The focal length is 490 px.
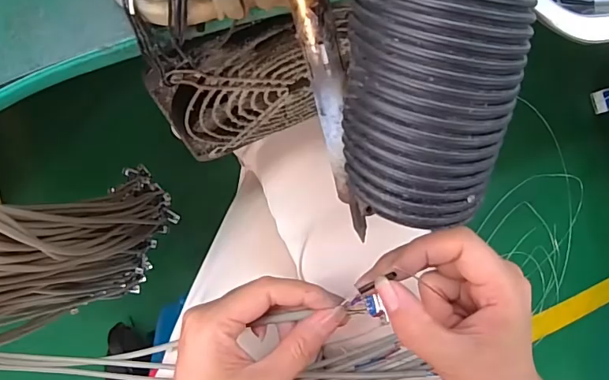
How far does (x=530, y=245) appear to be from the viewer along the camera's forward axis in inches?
38.09

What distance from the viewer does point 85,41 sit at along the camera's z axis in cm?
16.4

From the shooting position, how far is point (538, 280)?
96.8 centimetres

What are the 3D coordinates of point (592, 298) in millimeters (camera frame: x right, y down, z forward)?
(691, 247, 985)

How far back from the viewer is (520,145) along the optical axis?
39.38 inches

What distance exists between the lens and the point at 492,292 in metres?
0.215

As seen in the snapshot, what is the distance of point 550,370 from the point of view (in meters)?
1.040

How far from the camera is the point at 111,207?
1.732 feet

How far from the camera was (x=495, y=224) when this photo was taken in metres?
0.971

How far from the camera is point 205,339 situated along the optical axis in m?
0.226
